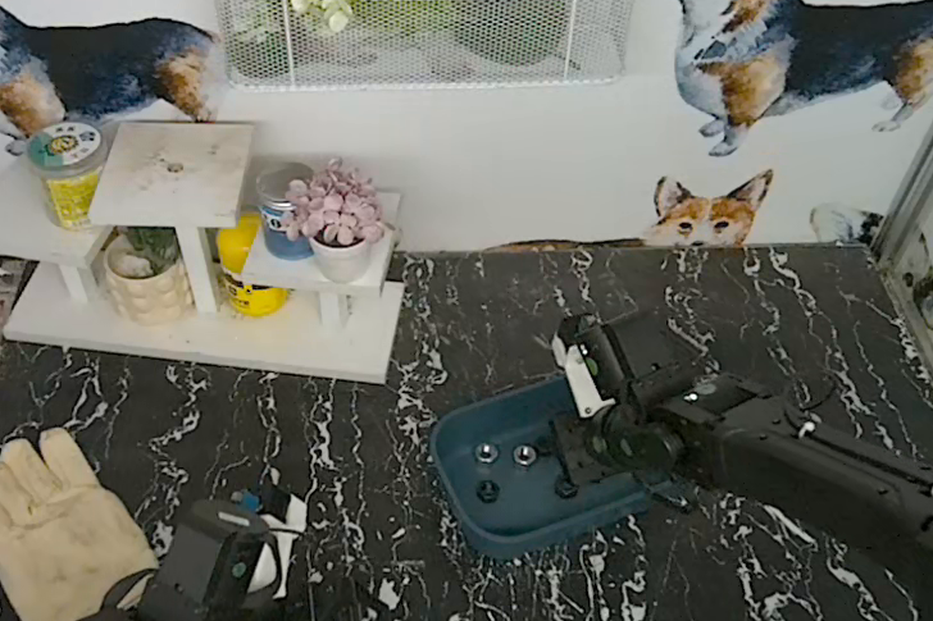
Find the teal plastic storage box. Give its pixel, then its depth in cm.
(503, 473), 103.0 cm
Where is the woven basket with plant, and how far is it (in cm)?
(149, 282), 110.5 cm
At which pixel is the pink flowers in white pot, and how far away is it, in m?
(337, 210), 0.915 m
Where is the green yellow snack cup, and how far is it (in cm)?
(69, 155), 99.4 cm
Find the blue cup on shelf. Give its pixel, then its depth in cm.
(273, 179), 98.5 cm
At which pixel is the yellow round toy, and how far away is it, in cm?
(236, 242), 107.1 cm
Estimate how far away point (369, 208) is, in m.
0.931
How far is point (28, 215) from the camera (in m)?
1.054
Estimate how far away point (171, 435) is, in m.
1.067
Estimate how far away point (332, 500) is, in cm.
101.3
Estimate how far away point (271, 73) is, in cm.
91.6
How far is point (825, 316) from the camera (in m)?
1.175
